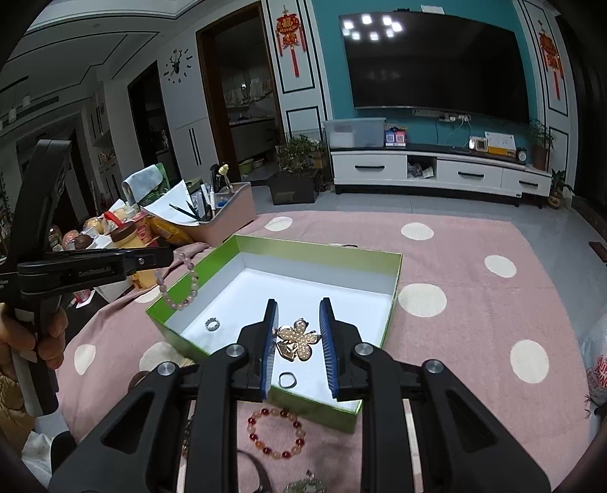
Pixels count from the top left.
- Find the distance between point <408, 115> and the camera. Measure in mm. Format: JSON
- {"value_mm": 1607}
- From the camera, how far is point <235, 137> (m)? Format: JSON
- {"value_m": 2.865}
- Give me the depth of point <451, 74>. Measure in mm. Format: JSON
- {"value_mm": 1197}
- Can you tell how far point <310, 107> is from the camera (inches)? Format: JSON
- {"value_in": 73.1}
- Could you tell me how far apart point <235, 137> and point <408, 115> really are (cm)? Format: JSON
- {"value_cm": 223.7}
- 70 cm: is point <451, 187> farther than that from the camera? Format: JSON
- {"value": true}
